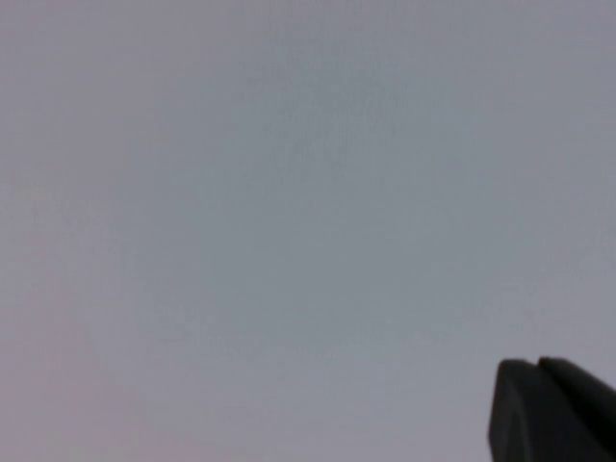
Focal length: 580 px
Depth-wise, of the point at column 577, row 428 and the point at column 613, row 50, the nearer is the point at column 577, row 428.
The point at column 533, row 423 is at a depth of 9.1 centimetres.
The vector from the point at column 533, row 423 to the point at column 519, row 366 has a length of 2.0 centimetres.
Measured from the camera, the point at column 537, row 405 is 9.5 centimetres away.
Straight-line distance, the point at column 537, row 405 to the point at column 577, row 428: 0.8 centimetres.
